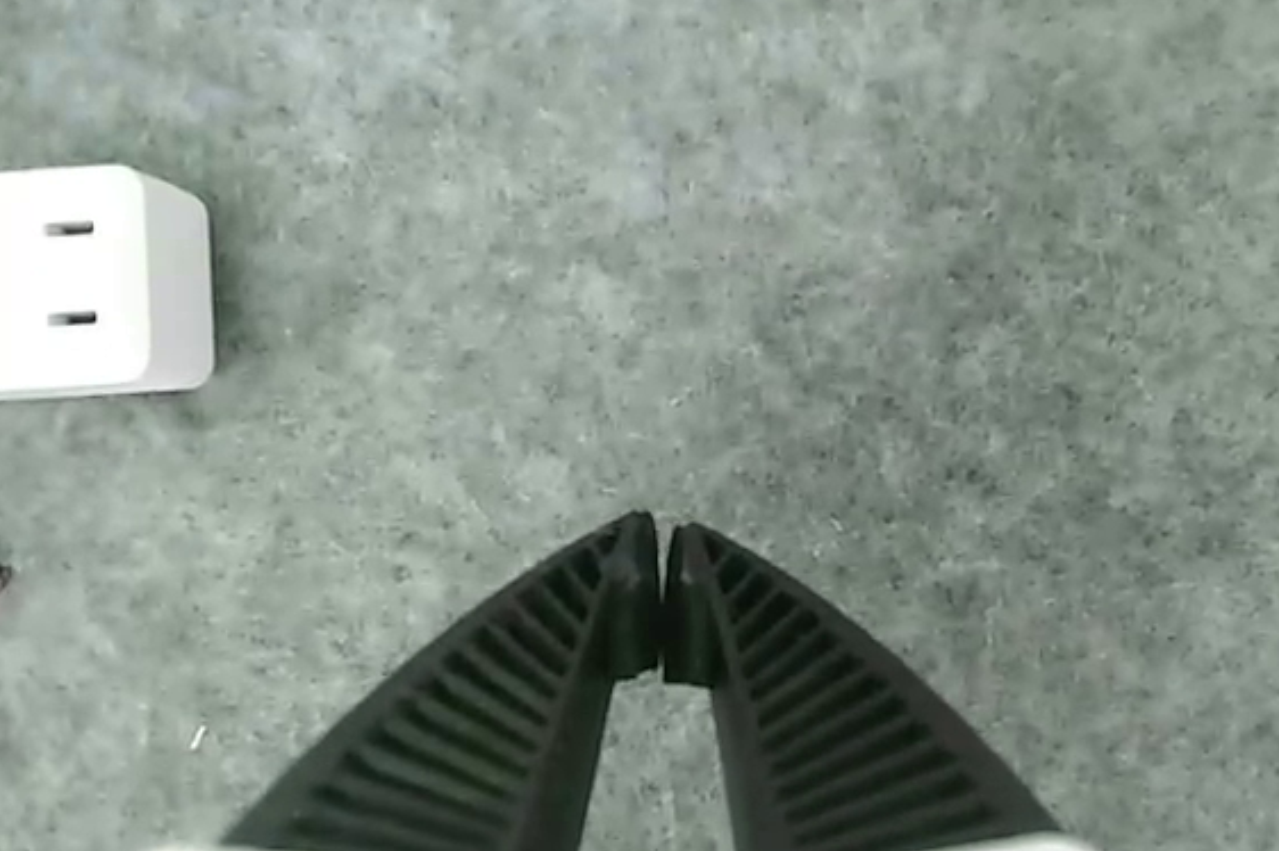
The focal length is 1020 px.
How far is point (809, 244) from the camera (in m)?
0.160
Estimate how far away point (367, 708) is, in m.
0.092
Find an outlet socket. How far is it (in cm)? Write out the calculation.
Location: (96, 283)
Edge pixels: (96, 167), (106, 394)
Size in the image = sqrt((106 - 96)**2 + (394 - 167)**2) = 227 px
Physical size ~ 3.0 cm
Depth = focal length * physical size / size in the image = 1020 * 3.0 / 227 = 13.5 cm
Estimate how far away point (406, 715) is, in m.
0.092
